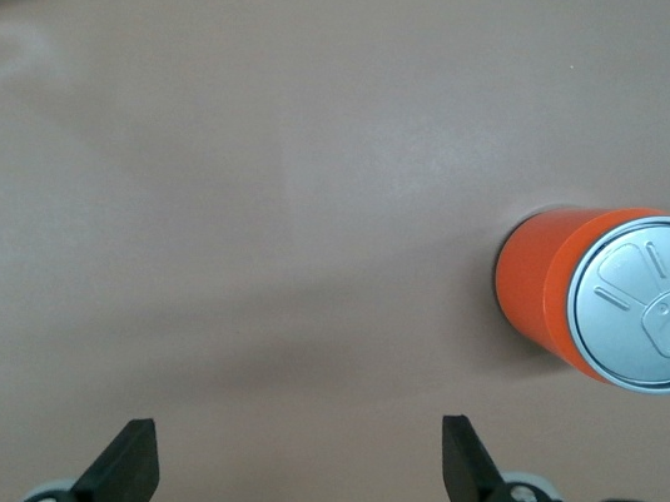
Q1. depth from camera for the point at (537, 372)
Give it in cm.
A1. 65.1

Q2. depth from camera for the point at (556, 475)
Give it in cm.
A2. 66.4

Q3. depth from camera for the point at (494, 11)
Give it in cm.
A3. 60.8

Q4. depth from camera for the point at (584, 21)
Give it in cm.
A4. 60.6

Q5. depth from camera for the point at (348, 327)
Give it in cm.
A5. 65.5

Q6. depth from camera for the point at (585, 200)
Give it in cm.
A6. 62.7

